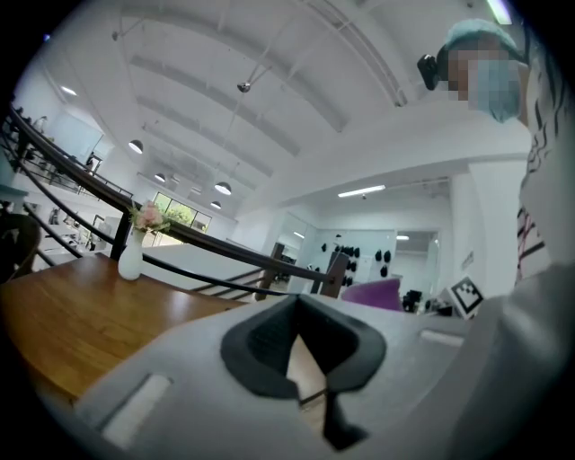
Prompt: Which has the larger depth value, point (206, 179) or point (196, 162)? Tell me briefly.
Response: Of point (206, 179) and point (196, 162), the more remote from the camera is point (206, 179).

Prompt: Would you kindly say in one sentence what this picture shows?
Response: It shows a fisheye view past a dark gripper towards a wooden table with a vase of flowers in a spacious white room, with a masked person at the upper right.

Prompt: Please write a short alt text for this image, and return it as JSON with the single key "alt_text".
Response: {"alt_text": "Fisheye view from a gripper in a bright white room, with a flower vase on a wooden table, a dark railing and a person in a cap and mask."}

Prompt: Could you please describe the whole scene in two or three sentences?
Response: A wide-angle view from a gripper, with its dark jaws at the bottom, looks across a bright white interior with a high, beamed ceiling and hanging lamps. On the left, a white vase of pale pink flowers stands on a brown wooden table beside a dark railing, and a purple cushion-like object sits further back. At the upper right is a person with a blurred face wearing a light blue cap and mask.

